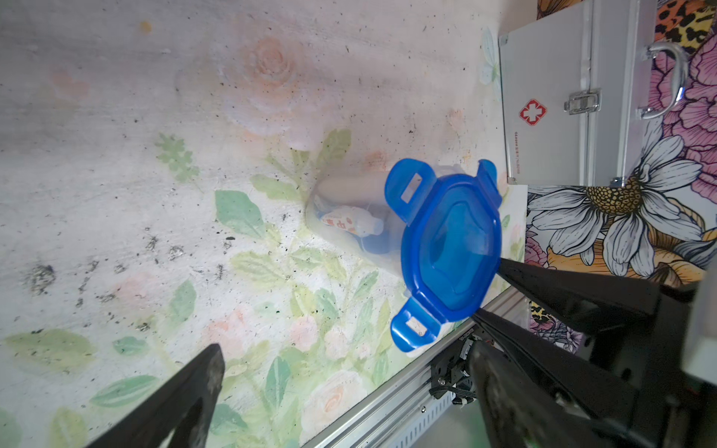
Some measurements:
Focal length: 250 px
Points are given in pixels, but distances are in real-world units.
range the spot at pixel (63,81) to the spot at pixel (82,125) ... 0.024 m
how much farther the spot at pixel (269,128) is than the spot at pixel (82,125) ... 0.068 m
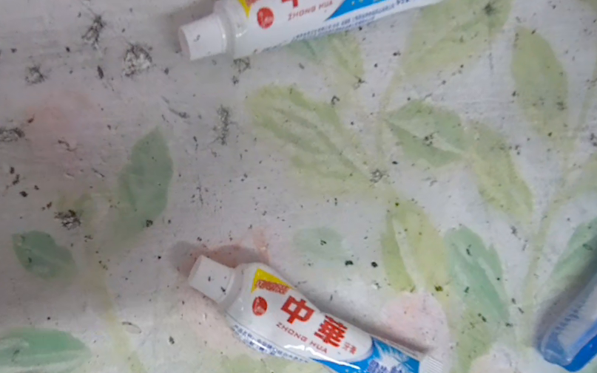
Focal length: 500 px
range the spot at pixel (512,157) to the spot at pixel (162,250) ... 0.148 m
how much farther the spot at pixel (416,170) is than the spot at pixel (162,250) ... 0.036 m
